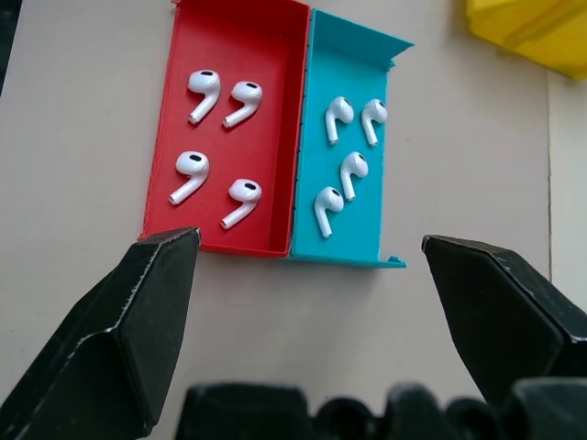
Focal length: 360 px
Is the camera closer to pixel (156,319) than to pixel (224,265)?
Yes.
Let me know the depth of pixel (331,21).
About 218 mm from the camera.
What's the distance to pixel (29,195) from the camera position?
Its depth is about 176 mm.
